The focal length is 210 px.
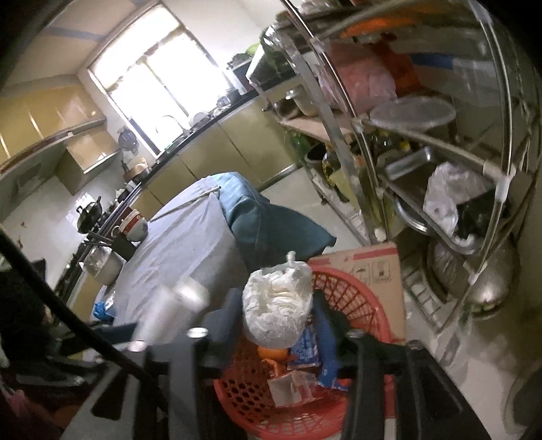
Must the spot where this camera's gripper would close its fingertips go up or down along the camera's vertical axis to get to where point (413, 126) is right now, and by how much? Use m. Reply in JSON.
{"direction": "up", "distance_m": 0.206}

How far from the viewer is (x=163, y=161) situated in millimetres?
1509

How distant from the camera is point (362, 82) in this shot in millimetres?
362

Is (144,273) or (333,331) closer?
(333,331)

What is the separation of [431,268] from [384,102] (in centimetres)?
47.9

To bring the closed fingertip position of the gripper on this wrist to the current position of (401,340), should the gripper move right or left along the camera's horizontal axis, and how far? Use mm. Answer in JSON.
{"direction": "right", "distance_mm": 203}

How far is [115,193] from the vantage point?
5.956ft

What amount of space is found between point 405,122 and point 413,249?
59.0cm

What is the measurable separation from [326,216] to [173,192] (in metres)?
1.325

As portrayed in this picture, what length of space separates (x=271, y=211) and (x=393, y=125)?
31.4cm

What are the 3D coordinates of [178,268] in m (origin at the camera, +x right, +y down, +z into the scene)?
(-0.194, 0.060, 0.391)

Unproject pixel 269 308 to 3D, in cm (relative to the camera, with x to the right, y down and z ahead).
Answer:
(-0.2, 3.6, 10.4)

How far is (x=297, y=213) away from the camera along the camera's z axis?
1.798 feet

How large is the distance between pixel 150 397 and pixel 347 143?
1.694ft

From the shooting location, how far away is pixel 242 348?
297 millimetres

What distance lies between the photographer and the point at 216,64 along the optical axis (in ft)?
4.965

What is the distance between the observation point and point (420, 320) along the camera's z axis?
530mm

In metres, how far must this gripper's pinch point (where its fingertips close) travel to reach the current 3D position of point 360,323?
0.192

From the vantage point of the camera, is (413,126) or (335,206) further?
(335,206)

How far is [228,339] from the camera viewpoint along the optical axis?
0.079 meters

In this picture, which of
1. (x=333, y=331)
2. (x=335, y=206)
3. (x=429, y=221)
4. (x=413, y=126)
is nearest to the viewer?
(x=333, y=331)

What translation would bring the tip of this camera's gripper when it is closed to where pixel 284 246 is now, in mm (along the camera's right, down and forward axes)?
(23, -19, 333)

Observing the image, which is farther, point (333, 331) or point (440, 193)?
point (440, 193)

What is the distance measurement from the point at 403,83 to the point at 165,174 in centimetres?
177.6

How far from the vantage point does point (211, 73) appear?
1590mm

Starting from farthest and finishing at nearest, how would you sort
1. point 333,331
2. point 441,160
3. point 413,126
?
point 441,160, point 413,126, point 333,331

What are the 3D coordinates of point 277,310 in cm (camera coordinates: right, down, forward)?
(0.2, 3.7, 10.3)
